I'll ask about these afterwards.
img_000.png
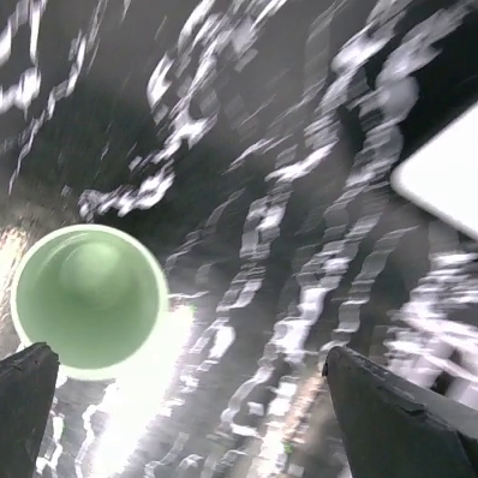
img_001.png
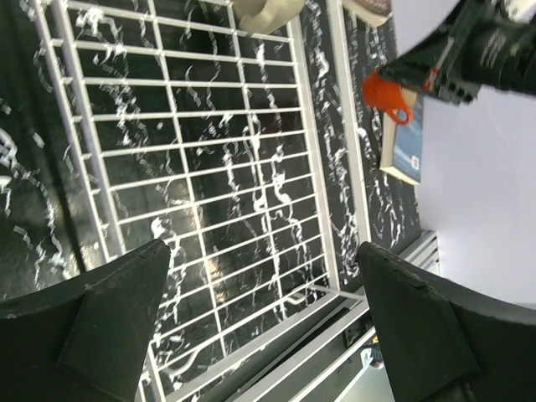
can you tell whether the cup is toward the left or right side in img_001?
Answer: Right.
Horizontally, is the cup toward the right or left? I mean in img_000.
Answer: Left.
